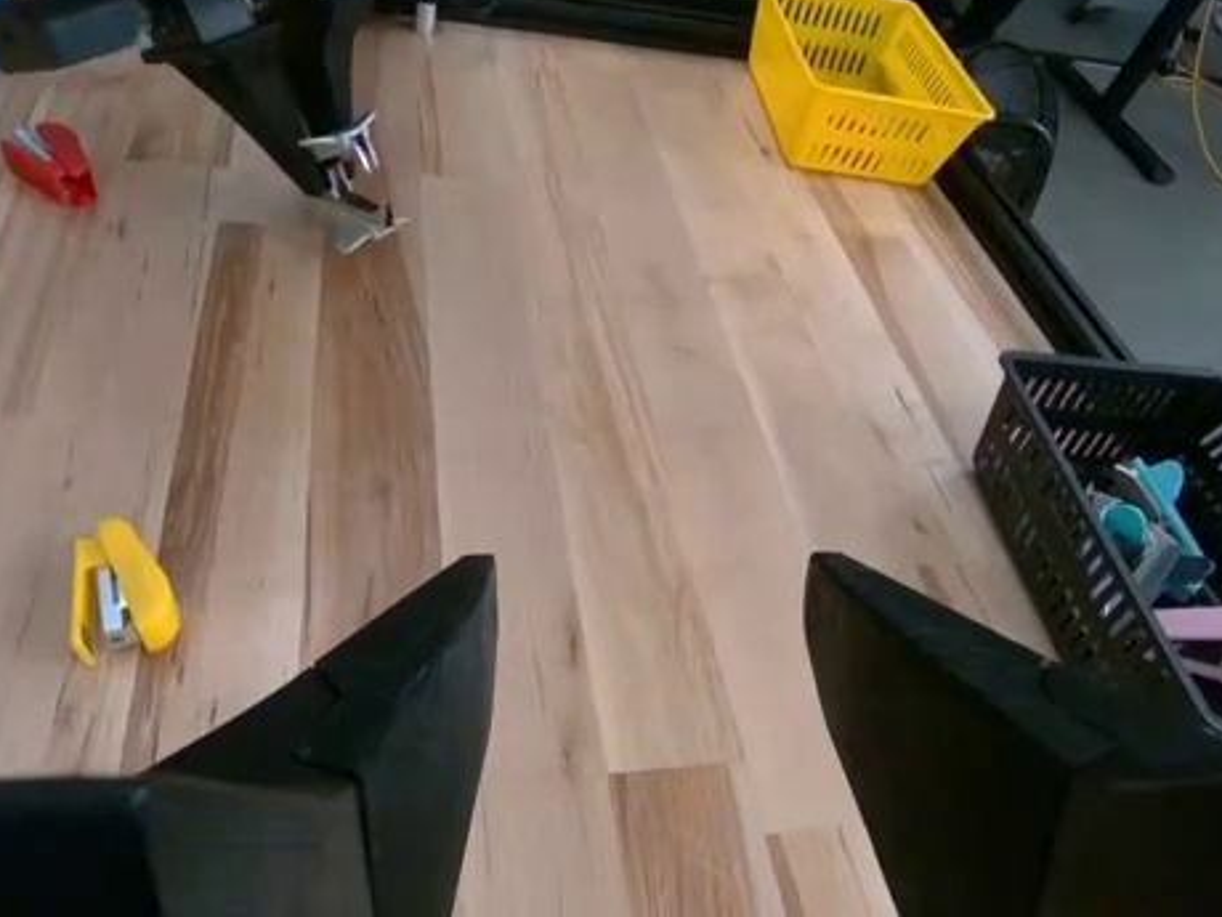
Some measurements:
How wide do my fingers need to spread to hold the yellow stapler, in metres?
0.027 meters.

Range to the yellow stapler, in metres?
0.240 meters.

